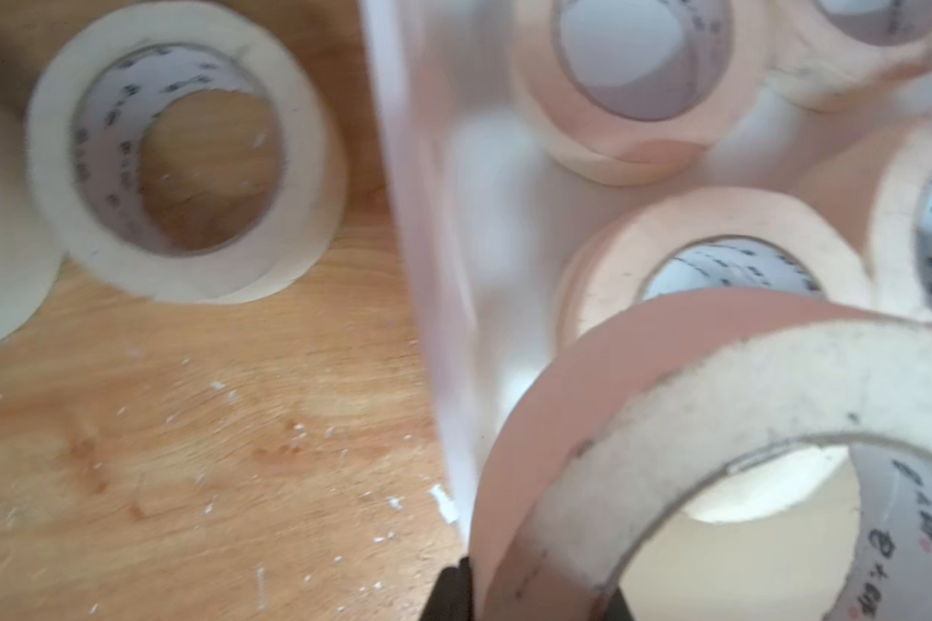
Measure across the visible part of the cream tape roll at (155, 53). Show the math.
Real size ~ 11.4 cm
Edges: (63, 240), (306, 76)
Size in the image = sqrt((306 - 63)**2 + (240 - 76)**2) = 293 px
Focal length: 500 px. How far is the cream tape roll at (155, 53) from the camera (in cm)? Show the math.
Depth = focal length * real size / size in the image = 500 * 11.4 / 293 = 19.5 cm
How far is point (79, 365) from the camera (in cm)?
23.0
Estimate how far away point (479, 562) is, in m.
0.080
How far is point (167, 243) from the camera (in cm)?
22.7
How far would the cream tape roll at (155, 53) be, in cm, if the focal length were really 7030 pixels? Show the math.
Depth = focal length * real size / size in the image = 7030 * 11.4 / 293 = 273.5 cm
